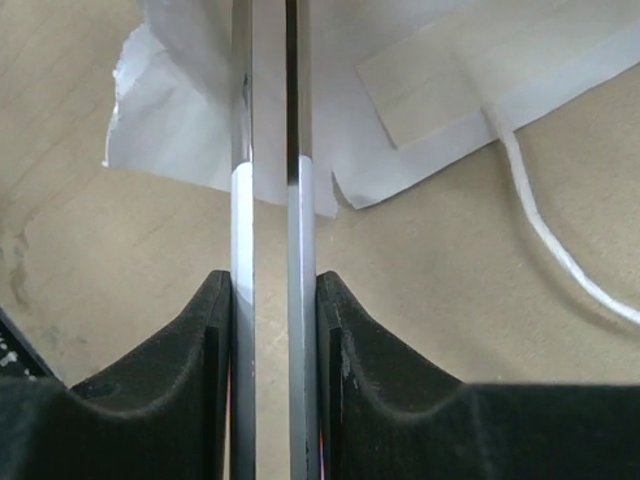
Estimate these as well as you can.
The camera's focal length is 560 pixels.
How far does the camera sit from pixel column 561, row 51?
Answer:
~20.4 centimetres
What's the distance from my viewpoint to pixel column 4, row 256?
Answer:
~29.4 centimetres
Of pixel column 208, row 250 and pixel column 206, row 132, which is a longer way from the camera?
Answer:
Pixel column 208, row 250
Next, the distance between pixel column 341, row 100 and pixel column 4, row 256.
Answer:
~20.3 centimetres
